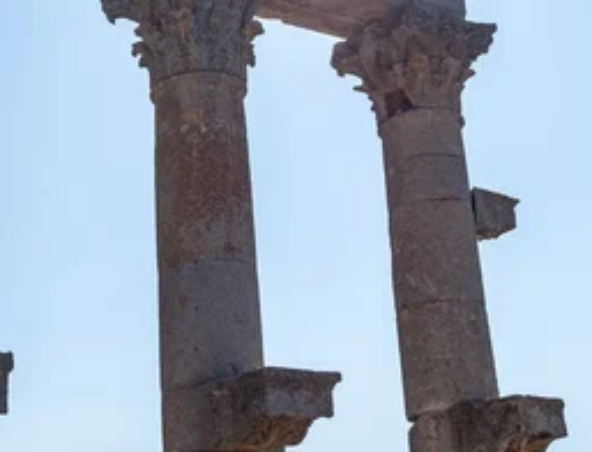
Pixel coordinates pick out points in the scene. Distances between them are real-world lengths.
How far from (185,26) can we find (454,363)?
4.04 metres

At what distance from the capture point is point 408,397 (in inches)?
457

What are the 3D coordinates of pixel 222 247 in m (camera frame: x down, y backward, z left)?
(0.19, -10.37, 0.64)

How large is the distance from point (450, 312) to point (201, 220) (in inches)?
107

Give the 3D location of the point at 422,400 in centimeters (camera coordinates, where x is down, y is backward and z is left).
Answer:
(166, -1143, -120)

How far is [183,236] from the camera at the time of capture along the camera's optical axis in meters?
10.4

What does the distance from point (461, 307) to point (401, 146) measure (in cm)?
182

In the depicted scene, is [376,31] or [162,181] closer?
[162,181]

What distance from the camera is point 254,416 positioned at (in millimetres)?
9416

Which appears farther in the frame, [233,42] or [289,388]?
[233,42]

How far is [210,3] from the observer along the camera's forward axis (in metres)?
11.2

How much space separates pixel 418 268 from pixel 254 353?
2299 mm

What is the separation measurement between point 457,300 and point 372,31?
3.09 metres

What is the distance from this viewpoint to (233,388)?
9.64m

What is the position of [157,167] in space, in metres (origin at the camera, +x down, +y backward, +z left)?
(-0.54, -10.95, 1.27)

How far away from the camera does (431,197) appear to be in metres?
12.1

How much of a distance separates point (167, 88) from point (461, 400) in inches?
157

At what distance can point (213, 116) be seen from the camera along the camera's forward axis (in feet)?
35.7

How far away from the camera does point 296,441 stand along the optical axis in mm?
9686

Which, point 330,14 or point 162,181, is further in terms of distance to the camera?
point 330,14

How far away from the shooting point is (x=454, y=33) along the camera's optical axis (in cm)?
1280
